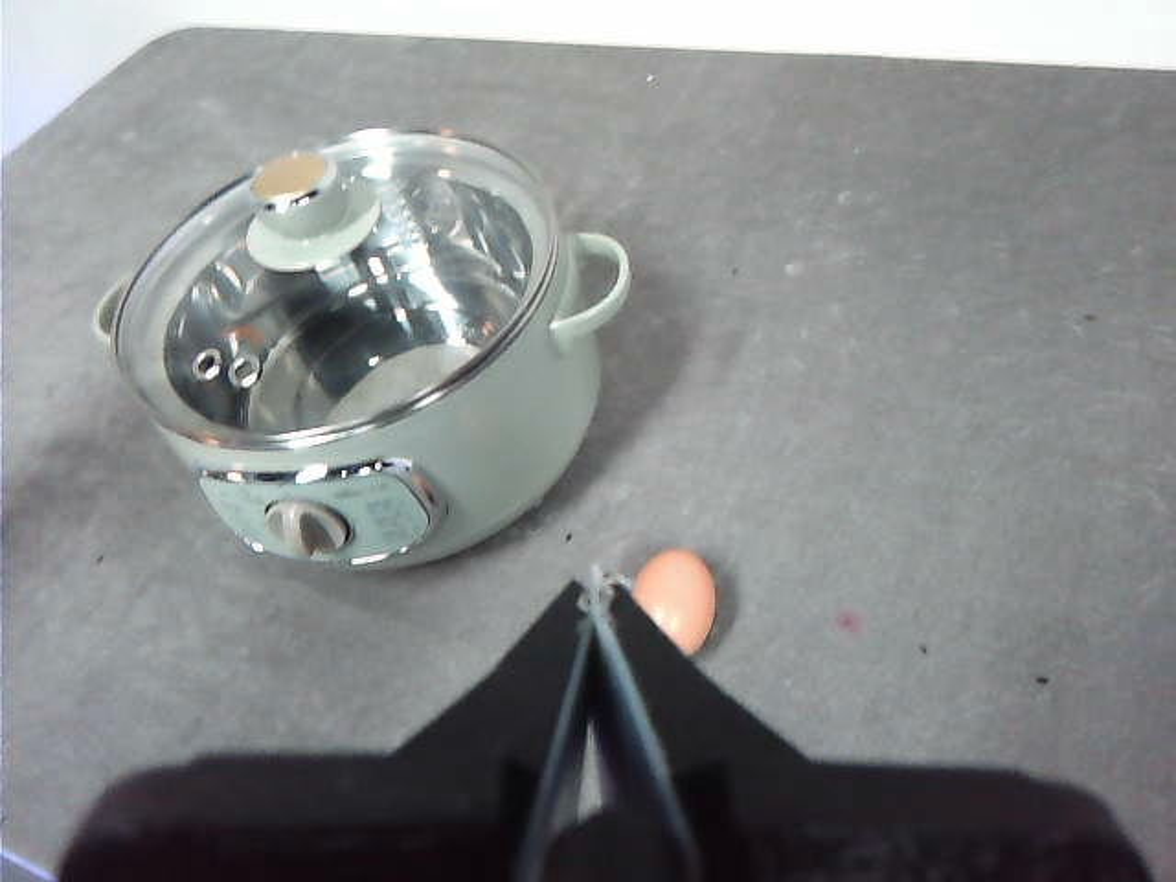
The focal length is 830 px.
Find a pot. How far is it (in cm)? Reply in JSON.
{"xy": [357, 340], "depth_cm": 53.0}
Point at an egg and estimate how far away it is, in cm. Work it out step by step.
Location: (675, 583)
Opposite edges: (649, 561), (712, 625)
Span in pixels = sqrt((712 - 649)**2 + (625 - 561)**2) = 90 px
True span ~ 4.4 cm
Depth = focal length * true span / span in pixels = 830 * 4.4 / 90 = 40.6 cm
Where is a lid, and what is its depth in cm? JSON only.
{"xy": [350, 280], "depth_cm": 50.6}
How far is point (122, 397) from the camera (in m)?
0.604
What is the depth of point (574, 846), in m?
0.098
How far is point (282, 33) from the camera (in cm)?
91.6
